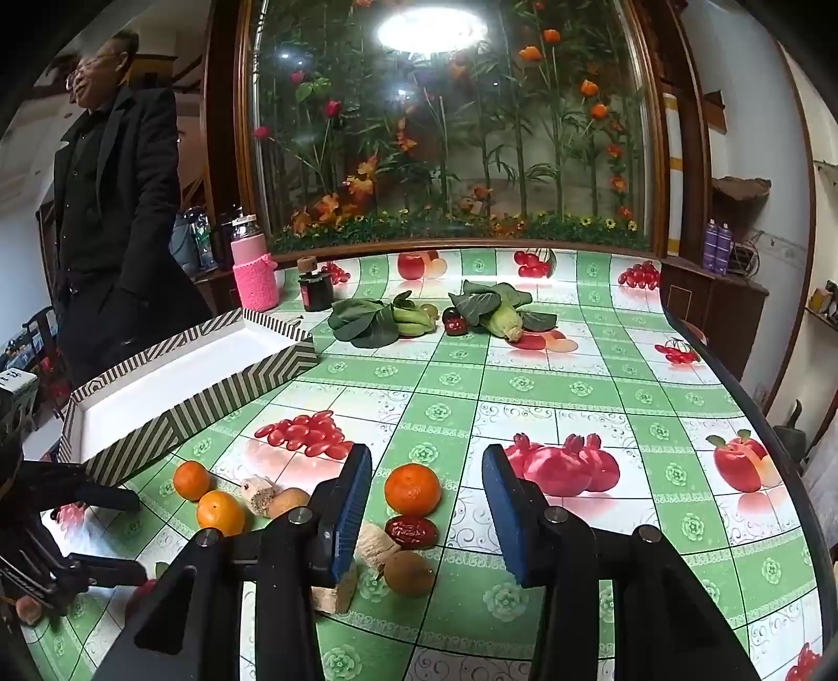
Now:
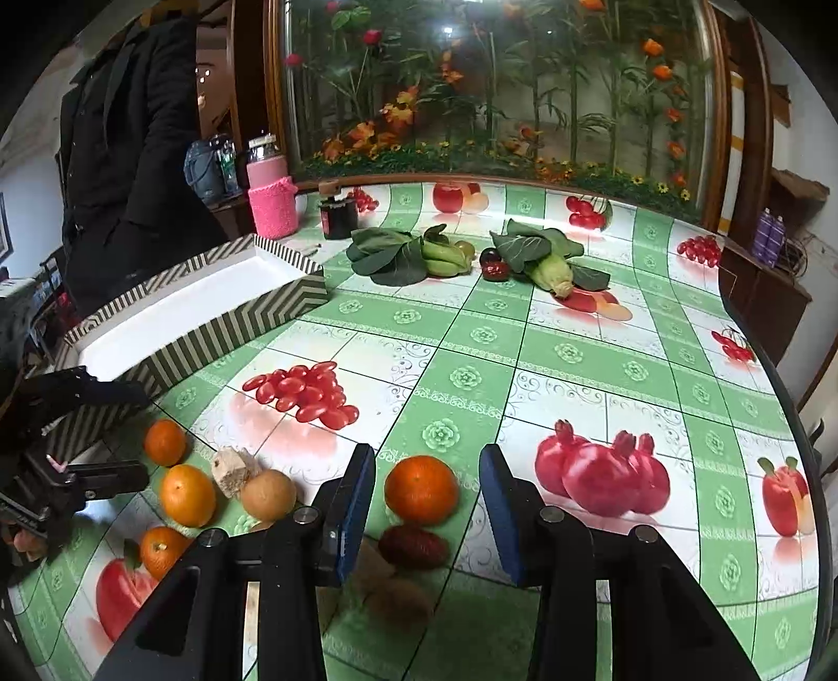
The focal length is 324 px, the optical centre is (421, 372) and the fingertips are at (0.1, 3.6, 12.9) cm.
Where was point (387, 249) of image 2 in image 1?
[363, 317]
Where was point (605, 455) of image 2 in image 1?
[558, 454]
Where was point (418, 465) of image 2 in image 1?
[408, 470]
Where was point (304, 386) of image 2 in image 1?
[308, 430]
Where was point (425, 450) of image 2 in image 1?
[412, 462]
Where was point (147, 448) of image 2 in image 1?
[176, 483]
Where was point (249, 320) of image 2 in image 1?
[253, 380]
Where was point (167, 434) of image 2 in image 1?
[194, 471]
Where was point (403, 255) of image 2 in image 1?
[377, 321]
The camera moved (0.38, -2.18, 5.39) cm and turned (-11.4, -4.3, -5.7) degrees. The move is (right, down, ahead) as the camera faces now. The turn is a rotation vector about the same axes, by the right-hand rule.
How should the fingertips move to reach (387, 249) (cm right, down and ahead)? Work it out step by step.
Same point in image 1: (363, 317)
Lens distortion: small
Corrected for the turn = (363, 317) rotated by (11.4, 4.3, 5.7) degrees = (395, 244)
Parallax in x = 395 − 387 = 8 px, too small to triangulate
Depth by eye ≈ 32.4 cm
Right of the camera ≈ -3.6 cm
Down from the camera ≈ -13.0 cm
From the fingertips = (right, down, depth) − fingertips = (-3.6, -13.0, 32.4) − (0.1, 3.6, 12.9) = (-3.7, -16.6, 19.5) cm
Is that point where the fingertips would close? no
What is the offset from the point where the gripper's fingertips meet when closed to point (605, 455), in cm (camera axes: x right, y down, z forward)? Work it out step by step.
Same point in image 1: (558, 454)
Lens distortion: significant, but it mostly cancels in the depth
Corrected for the turn = (558, 454) rotated by (11.4, 4.3, 5.7) degrees = (577, 404)
Parallax in y = 404 − 455 = -51 px
Pixels from centre = 404 − 372 = 32 px
Depth = (focal length × move down − pixels from centre × move ahead) / parallax = (324 × (-2.18) − 32 × 5.39) / (-51) = (-706.32 − 172.48) / (-51) = -878.8 / (-51) = 17.2 cm
Right of the camera ≈ 11.4 cm
Down from the camera ≈ 5.2 cm
From the fingertips = (right, down, depth) − fingertips = (11.4, 5.2, 17.2) − (0.1, 3.6, 12.9) = (11.3, 1.6, 4.3) cm
Is that point where the fingertips would close? no
